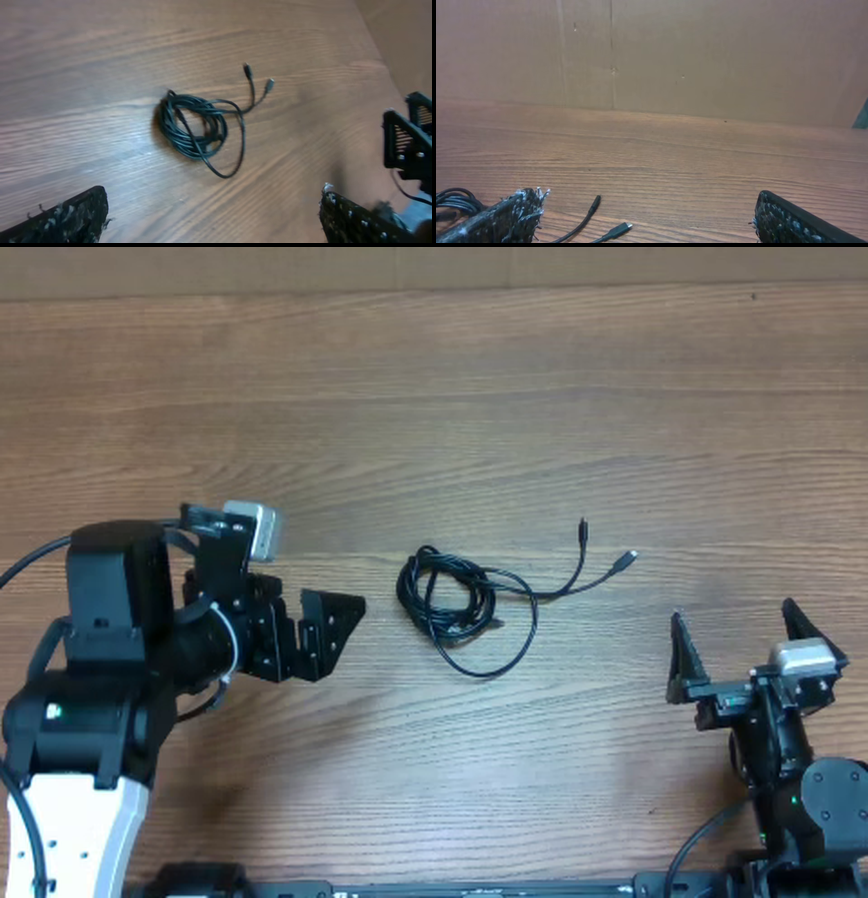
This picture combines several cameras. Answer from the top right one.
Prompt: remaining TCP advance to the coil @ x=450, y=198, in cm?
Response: 15 centimetres.

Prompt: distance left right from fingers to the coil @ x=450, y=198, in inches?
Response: Left 11 inches.

